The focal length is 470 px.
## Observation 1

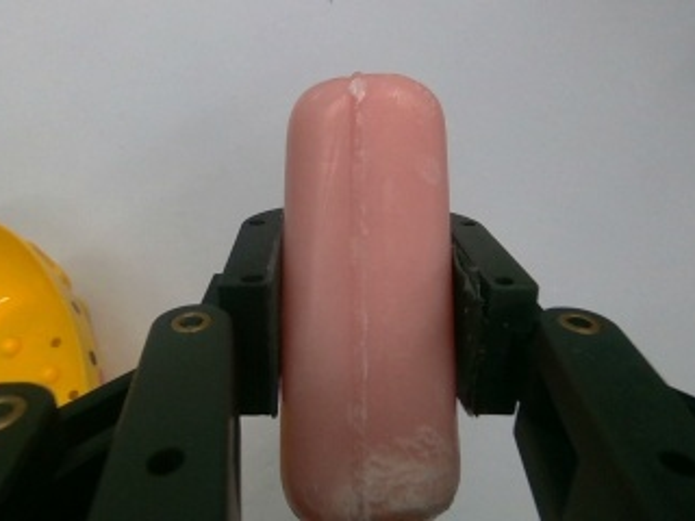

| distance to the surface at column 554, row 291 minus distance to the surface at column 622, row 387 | 18.4 cm. |
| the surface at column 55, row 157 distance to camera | 24.5 cm. |
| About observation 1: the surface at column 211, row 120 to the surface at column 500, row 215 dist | 16.9 cm. |
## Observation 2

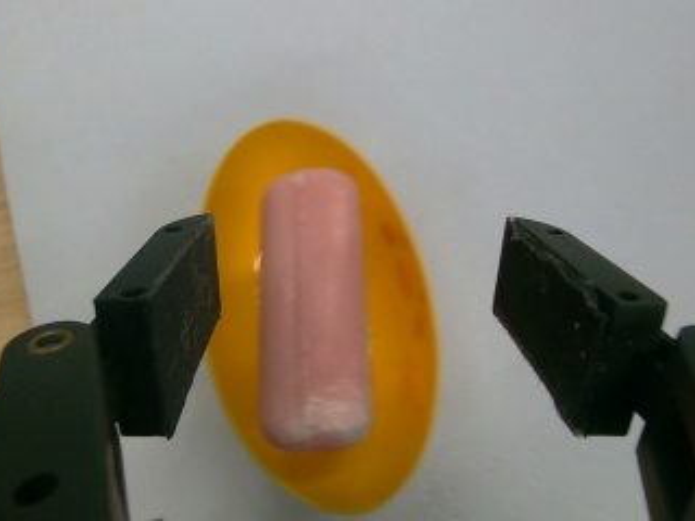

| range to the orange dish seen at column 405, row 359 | 15.7 cm. |
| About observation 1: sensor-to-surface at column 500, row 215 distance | 25.9 cm. |
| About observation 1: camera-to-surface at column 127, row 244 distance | 23.1 cm. |
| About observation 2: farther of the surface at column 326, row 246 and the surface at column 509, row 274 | The surface at column 326, row 246. |
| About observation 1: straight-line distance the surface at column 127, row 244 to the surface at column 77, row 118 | 8.5 cm. |
